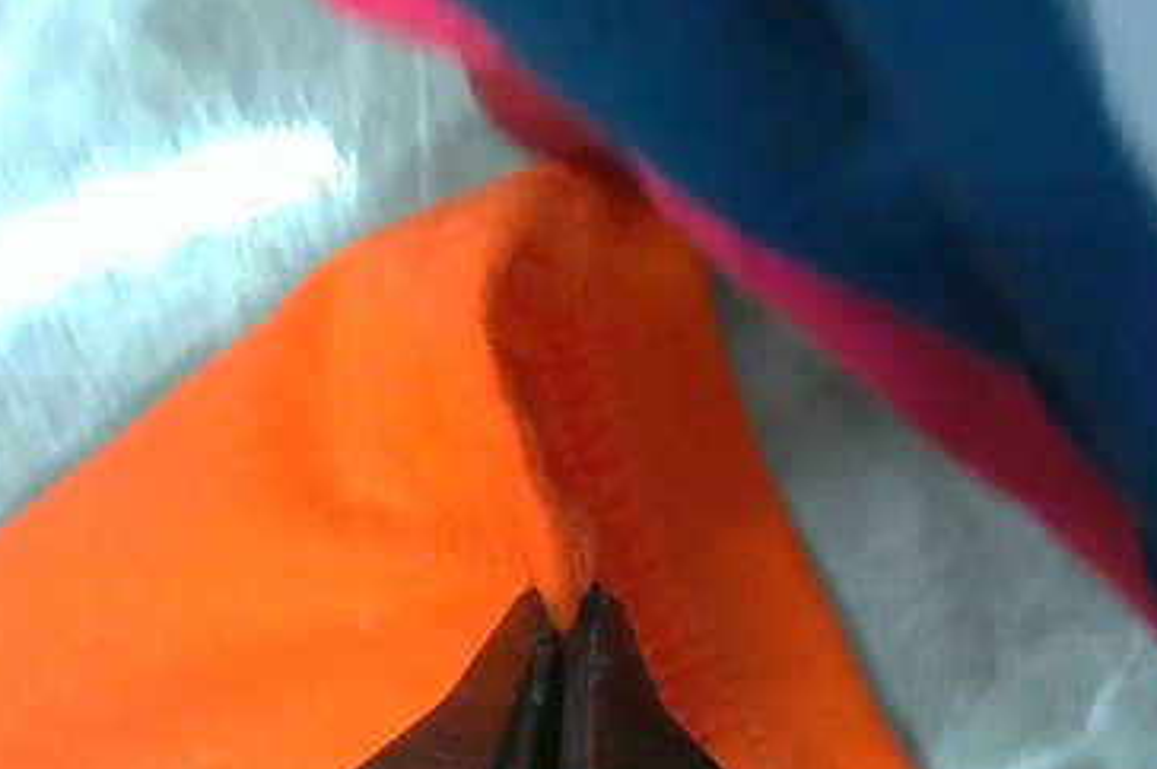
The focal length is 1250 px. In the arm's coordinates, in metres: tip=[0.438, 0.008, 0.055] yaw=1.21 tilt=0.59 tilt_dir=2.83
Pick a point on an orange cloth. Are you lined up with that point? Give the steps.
Orange cloth: at (484, 411)
Going straight down, the gripper lands at: (579, 573)
Error right in the image ≈ -0.012 m
Error up in the image ≈ 0.021 m
Image right, in the arm's axes = (cos(yaw), sin(yaw)) = (cos(1.21), sin(1.21)) = (0.353, 0.936)
Image up, in the arm's axes = (-sin(yaw), cos(yaw)) = (-0.936, 0.353)
Move = error right * image right + error up * image up = -0.012 * (0.353, 0.936) + 0.021 * (-0.936, 0.353) = (-0.024, -0.004) m
New position = tip + move = (0.438, 0.008) + (-0.024, -0.004) = (0.414, 0.004) m
Distance to move = sqrt((-0.024)^2 + (-0.004)^2) = 0.024 m
Lined up (within 0.02 m)? 0.024 >= 0.02, so no
